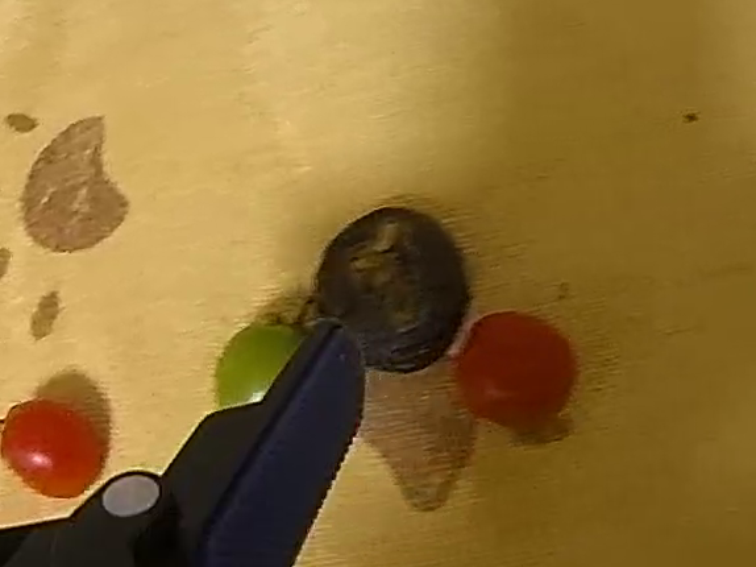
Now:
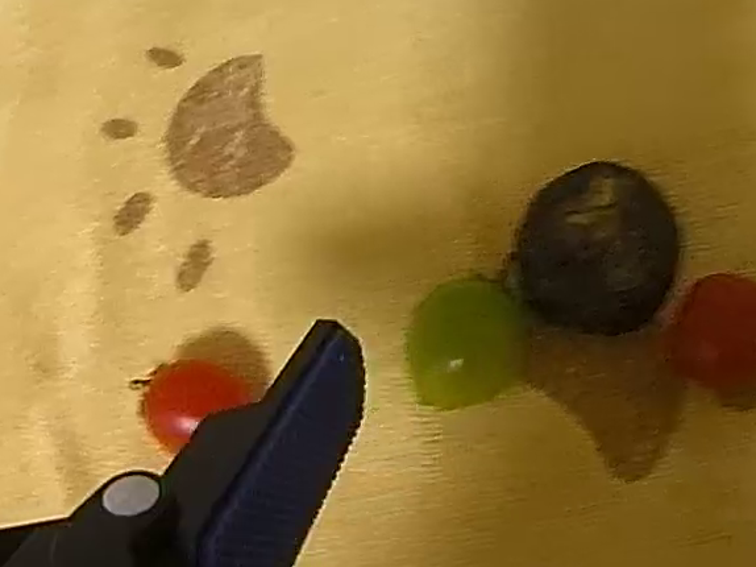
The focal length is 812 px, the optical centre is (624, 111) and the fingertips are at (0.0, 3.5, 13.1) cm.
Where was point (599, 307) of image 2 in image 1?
[386, 347]
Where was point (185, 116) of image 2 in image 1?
[37, 177]
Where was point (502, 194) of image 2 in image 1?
[307, 241]
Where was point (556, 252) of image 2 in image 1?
[344, 296]
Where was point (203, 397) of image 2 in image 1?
[50, 433]
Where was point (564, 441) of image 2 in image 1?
[364, 473]
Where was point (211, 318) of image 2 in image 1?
[60, 362]
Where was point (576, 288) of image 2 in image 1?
[364, 329]
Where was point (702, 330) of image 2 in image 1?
[484, 367]
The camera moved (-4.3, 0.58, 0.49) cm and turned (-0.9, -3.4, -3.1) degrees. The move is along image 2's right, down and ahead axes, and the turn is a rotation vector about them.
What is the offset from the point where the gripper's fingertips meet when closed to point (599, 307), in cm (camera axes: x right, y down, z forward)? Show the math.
Same point in image 1: (386, 347)
Lens distortion: too large to triangulate
Depth by eye ≈ 18.1 cm
Right of the camera = (x − centre x) × depth ÷ focal length = (599 − 624) × 18.1 ÷ 812 = -0.6 cm
Down from the camera = (y − centre y) × depth ÷ focal length = (307 − 111) × 18.1 ÷ 812 = 4.4 cm
Offset = (right, down, depth) − fingertips = (-0.6, 4.4, 18.1) − (0.0, 3.5, 13.1) = (-0.6, 0.9, 5.0) cm
Would closing now pinch that exact spot? no
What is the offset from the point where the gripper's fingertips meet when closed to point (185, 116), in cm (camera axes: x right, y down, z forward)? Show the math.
Same point in image 1: (37, 177)
Lens distortion: too large to triangulate
Depth by eye ≈ 20.4 cm
Right of the camera ≈ -12.3 cm
Down from the camera ≈ 0.1 cm
Offset = (right, down, depth) − fingertips = (-12.3, 0.1, 20.4) − (0.0, 3.5, 13.1) = (-12.3, -3.4, 7.3) cm
Would closing now pinch that exact spot? no
